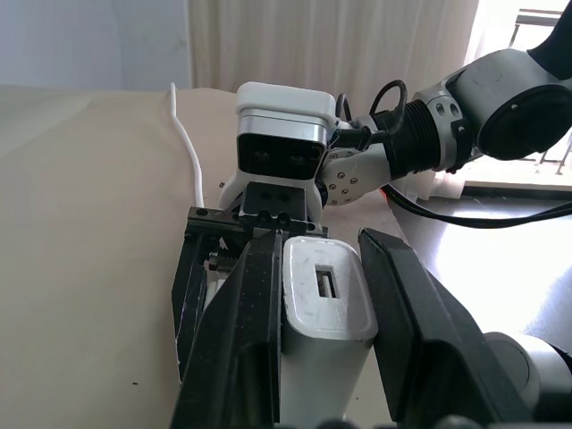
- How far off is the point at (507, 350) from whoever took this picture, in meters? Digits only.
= 0.314
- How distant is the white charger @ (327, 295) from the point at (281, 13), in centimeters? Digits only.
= 146.8
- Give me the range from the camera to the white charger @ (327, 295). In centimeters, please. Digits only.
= 8.6
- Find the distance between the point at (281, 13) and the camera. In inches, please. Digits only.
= 52.1
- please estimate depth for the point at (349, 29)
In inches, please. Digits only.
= 53.2
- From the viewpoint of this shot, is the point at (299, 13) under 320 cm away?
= yes
